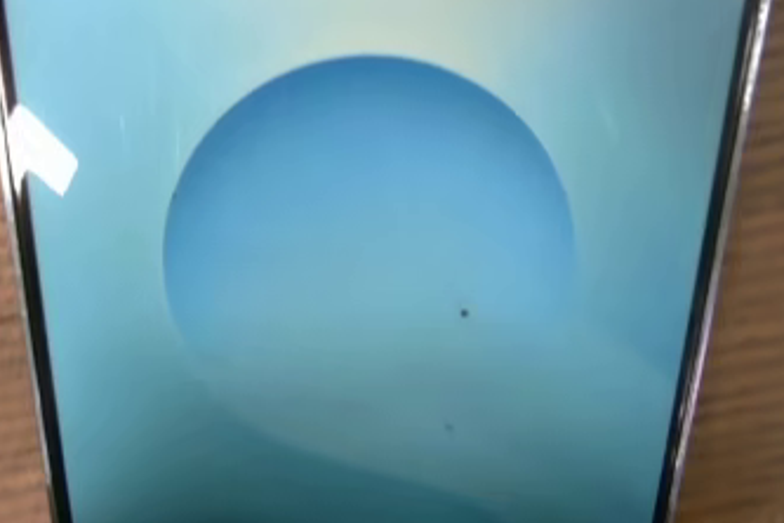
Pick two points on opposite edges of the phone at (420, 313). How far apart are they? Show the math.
Physical size ≈ 6.9 cm
Opposite edges: (27, 313), (707, 313)
Apparent size = 707 - 27 = 680 px
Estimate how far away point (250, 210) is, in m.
0.072
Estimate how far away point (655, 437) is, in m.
0.082
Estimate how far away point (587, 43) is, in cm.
7.0
